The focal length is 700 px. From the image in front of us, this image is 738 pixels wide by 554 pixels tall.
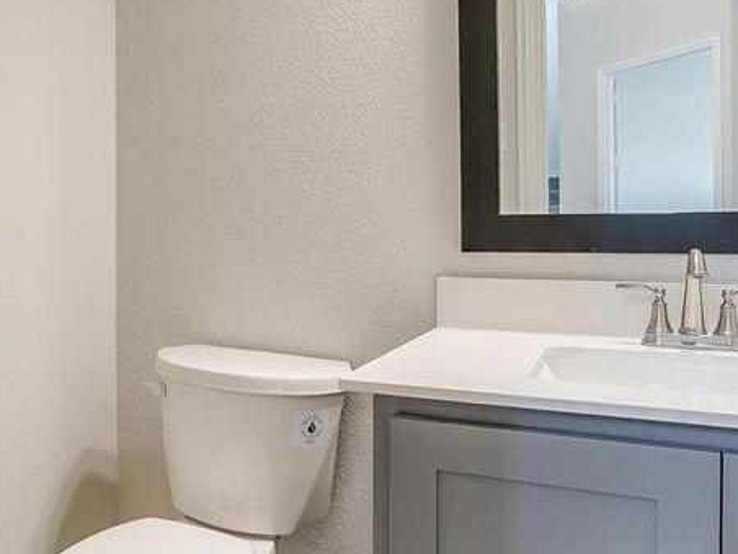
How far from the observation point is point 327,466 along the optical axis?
148 cm

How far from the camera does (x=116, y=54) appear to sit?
5.60ft

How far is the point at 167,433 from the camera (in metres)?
1.48

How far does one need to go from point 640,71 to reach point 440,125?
368 mm

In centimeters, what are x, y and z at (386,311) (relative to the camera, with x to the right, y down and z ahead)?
(3, 7, 153)

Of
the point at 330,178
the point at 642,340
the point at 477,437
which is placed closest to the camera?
the point at 477,437

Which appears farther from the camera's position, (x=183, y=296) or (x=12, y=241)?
(x=183, y=296)

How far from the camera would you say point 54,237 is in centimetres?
153

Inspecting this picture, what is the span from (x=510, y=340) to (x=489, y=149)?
1.25 ft

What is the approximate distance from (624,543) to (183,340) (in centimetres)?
109

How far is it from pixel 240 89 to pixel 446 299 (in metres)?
0.68

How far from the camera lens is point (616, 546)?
3.03 feet

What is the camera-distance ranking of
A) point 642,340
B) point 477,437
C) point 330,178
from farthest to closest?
1. point 330,178
2. point 642,340
3. point 477,437

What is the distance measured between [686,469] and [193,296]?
3.69ft

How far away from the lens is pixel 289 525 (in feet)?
4.72

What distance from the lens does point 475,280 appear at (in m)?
1.44

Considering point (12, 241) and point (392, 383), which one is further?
point (12, 241)

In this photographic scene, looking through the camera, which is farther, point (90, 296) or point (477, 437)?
point (90, 296)

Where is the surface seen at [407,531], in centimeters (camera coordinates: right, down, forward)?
(5, 35, 100)

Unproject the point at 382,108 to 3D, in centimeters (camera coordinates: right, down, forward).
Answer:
(2, -36, 150)

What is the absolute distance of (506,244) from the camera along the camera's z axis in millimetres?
1443

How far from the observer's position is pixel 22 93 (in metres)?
1.42

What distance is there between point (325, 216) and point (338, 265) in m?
0.11
